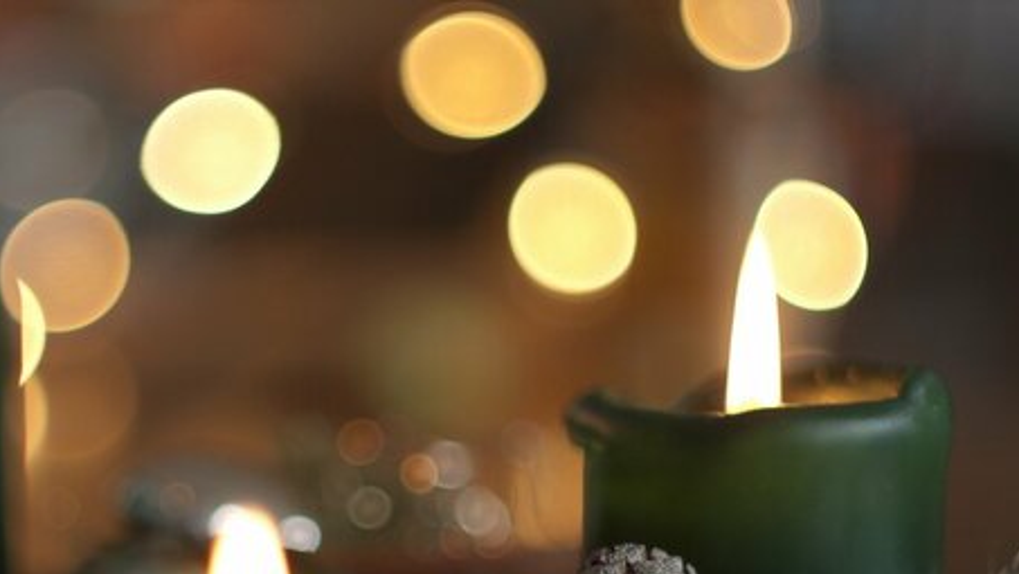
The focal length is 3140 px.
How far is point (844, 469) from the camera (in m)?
0.508
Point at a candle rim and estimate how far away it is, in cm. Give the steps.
Pixel: (682, 415)
Edge pixels: (565, 419), (943, 383)
Span in the image = √((943 - 565)² + (419 - 383)²) = 380 px
Physical span ≈ 6.3 cm
Depth = focal length × physical span / span in the image = 3140 × 6.3 / 380 = 52.1 cm
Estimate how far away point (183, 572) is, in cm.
42.2
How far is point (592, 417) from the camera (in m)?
0.525
